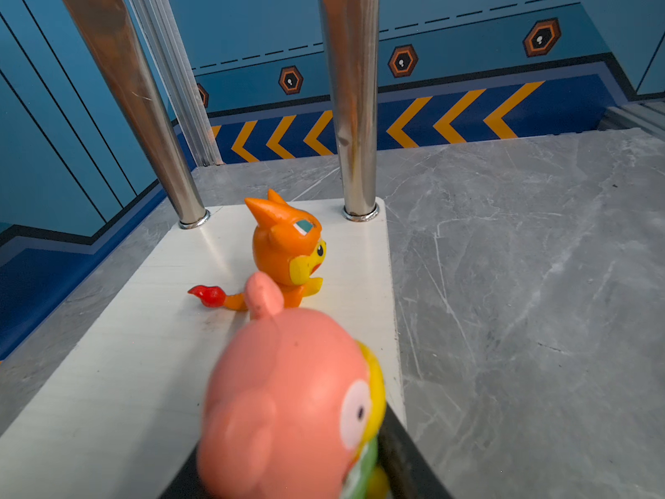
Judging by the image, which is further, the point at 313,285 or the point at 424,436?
the point at 424,436

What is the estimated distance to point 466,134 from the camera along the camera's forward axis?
543 millimetres

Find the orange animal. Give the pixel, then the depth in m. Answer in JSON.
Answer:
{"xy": [286, 250], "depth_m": 0.132}

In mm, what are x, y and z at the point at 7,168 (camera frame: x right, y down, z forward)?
(-355, -83, 268)

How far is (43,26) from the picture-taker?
300 millimetres

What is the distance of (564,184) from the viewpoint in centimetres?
35.2

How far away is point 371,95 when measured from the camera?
180 millimetres

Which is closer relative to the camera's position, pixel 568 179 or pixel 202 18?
pixel 568 179

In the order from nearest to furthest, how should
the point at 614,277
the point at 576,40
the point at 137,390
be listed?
the point at 137,390 → the point at 614,277 → the point at 576,40

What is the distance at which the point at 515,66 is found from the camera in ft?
1.552

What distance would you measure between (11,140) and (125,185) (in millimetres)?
146

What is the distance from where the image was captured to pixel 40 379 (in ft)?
0.731

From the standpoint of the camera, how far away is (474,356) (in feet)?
0.691

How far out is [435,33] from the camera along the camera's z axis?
1.487 feet

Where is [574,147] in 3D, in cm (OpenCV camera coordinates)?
(32.4, -13.0, 41.3)

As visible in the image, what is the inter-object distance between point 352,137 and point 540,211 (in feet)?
0.801

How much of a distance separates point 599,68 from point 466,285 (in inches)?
18.06

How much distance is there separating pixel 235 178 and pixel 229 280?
328mm
